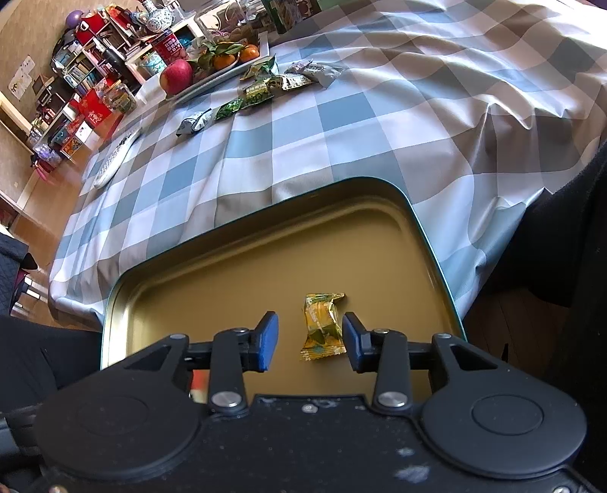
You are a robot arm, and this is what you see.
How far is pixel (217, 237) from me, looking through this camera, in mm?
235 mm
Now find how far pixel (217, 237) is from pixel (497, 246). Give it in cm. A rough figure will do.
23 cm
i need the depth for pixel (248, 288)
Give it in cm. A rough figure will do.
23 cm
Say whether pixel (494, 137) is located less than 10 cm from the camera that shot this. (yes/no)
no
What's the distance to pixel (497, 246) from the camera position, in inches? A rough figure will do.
7 in
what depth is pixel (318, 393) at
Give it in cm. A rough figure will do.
18 cm
